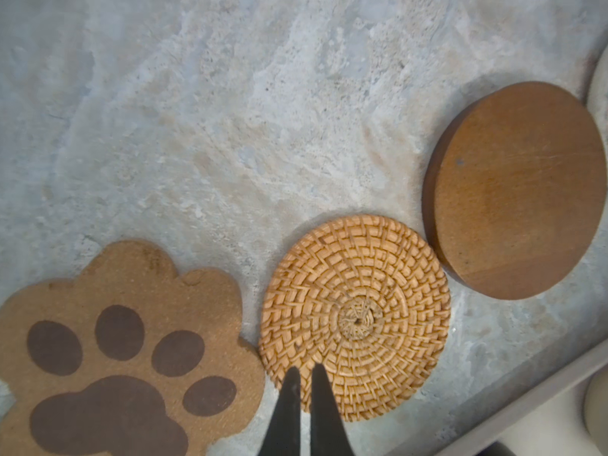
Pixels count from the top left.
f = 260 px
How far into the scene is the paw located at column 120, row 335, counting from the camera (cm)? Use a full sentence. Relative to the camera, the paw located at column 120, row 335 sits at a depth of 11.2 cm.
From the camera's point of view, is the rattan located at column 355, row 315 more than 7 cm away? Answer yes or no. yes
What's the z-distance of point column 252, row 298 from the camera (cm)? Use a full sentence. From the lens, point column 252, row 298 is about 12.8 cm away.
